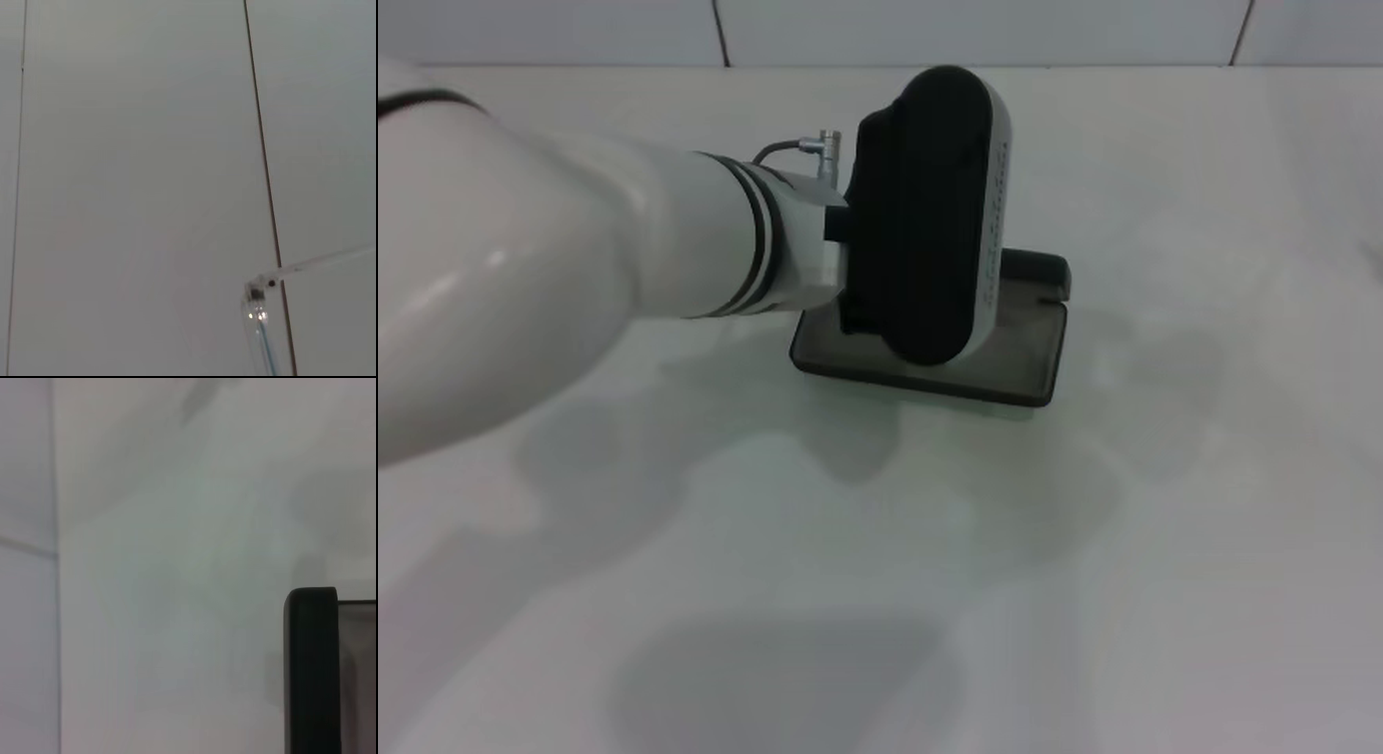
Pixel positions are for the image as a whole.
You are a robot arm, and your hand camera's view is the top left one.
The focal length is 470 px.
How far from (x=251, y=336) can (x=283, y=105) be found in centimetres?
24.6

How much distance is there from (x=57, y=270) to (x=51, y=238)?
4.6 centimetres

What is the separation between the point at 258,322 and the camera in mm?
468

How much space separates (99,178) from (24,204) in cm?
13.9

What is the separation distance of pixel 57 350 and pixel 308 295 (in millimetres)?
325

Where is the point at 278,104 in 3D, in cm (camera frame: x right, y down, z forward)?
(9.9, -9.2, 52.6)

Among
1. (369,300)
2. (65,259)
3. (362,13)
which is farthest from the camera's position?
(65,259)

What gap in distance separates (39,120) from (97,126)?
119 mm

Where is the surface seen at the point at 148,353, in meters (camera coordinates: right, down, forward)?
(-0.044, 0.183, 0.525)

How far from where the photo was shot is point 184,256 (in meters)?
0.53

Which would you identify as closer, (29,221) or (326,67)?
(326,67)

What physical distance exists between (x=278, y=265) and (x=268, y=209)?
59mm

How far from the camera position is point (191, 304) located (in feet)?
1.68

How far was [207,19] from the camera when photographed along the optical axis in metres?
0.61

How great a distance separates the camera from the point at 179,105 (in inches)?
23.45

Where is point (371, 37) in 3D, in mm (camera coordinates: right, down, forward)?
(188, -155, 498)

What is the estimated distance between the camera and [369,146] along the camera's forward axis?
0.46m

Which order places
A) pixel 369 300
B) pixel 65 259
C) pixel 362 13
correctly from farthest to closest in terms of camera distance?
pixel 65 259 > pixel 362 13 > pixel 369 300

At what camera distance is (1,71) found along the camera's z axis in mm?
803

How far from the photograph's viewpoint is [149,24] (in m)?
0.66

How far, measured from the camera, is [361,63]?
1.621ft

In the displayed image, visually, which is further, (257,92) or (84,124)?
(84,124)

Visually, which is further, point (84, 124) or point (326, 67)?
point (84, 124)
